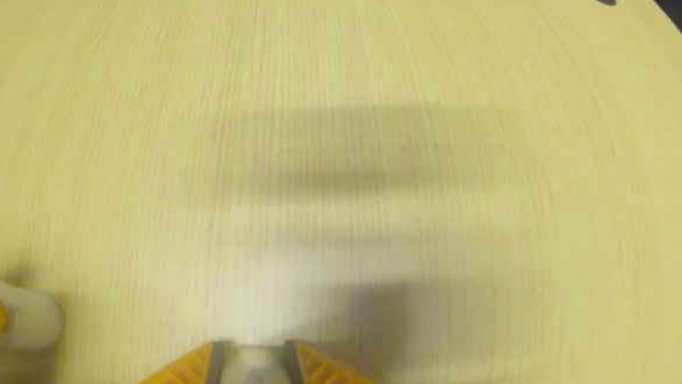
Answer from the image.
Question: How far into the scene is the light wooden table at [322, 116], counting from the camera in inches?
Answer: About 6.9 inches

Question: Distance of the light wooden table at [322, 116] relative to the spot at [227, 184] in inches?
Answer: About 2.3 inches

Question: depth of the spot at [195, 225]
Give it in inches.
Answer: About 6.0 inches

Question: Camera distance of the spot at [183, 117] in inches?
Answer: About 6.8 inches

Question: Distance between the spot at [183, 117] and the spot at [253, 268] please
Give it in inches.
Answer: About 3.7 inches

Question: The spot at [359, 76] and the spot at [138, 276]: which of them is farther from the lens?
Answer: The spot at [359, 76]

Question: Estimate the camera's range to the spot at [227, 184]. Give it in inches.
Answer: About 6.3 inches

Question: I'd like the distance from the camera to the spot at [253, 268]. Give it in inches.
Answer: About 5.8 inches

